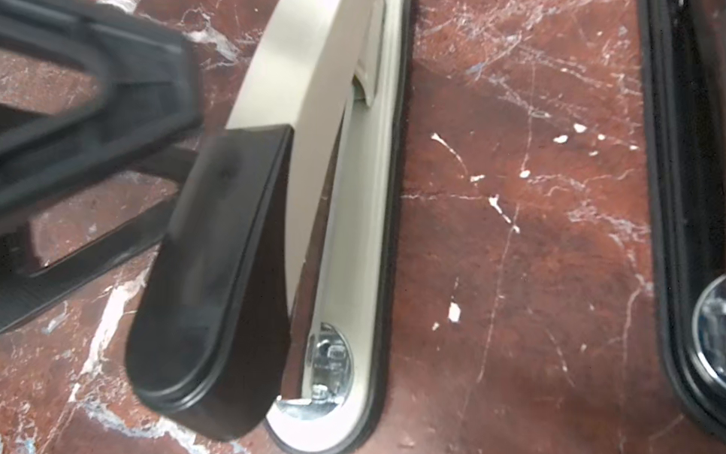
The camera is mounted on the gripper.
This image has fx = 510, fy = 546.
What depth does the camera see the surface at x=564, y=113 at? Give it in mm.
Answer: Relative to the camera, the surface at x=564, y=113 sits at a depth of 155 mm.
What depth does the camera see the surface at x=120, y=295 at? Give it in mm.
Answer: Relative to the camera, the surface at x=120, y=295 sits at a depth of 211 mm.
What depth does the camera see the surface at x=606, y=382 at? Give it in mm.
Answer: Relative to the camera, the surface at x=606, y=382 sits at a depth of 132 mm.
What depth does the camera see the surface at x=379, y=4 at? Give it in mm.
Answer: Relative to the camera, the surface at x=379, y=4 sits at a depth of 177 mm.
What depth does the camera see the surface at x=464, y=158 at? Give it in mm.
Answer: Relative to the camera, the surface at x=464, y=158 sits at a depth of 165 mm.
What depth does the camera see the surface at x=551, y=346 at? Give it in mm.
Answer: Relative to the camera, the surface at x=551, y=346 sits at a depth of 139 mm.
